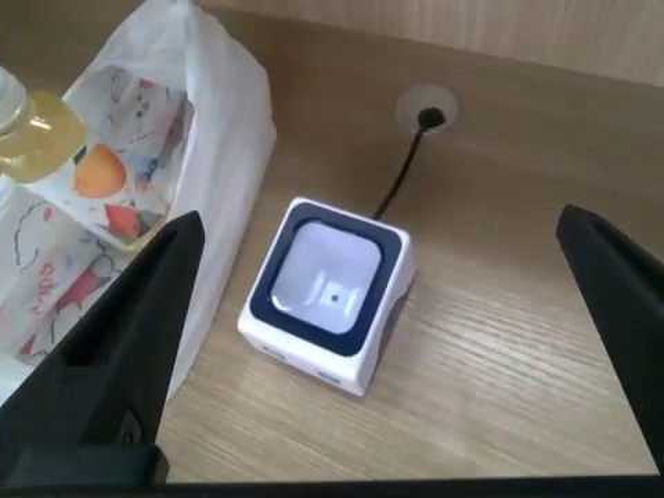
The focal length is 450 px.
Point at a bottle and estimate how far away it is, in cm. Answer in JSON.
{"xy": [49, 154], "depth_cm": 30.7}
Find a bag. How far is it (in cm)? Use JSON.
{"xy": [3, 295], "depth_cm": 34.7}
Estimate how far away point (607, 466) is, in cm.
31.6
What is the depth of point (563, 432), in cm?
33.5
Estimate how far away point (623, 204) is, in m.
0.404
